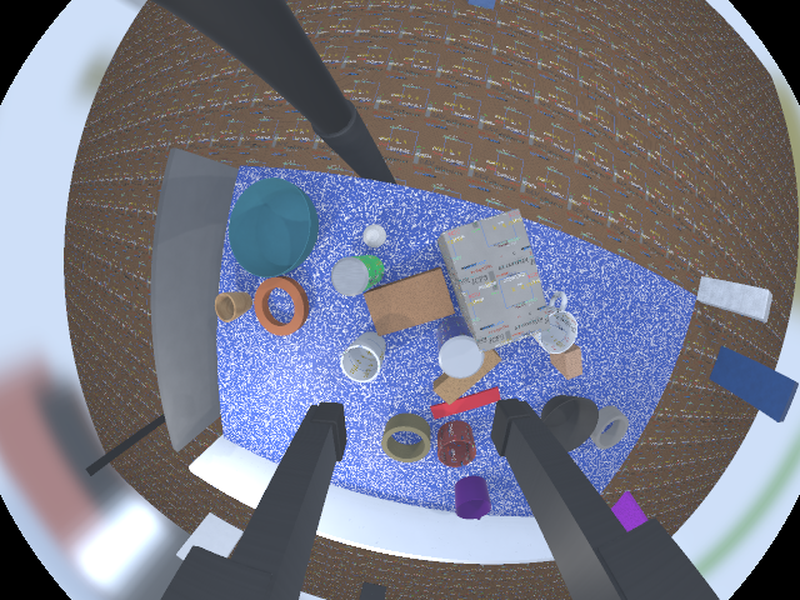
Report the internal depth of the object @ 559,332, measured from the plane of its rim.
7 cm
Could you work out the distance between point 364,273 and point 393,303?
10 cm
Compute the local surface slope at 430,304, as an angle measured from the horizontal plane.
0 deg
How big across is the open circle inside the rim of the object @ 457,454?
7 cm
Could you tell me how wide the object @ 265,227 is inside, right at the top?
17 cm
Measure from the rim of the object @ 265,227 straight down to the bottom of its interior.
7 cm
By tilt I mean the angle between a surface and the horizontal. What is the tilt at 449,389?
1 deg
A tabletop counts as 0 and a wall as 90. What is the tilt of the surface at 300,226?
0 deg
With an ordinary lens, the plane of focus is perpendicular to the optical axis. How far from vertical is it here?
78 deg
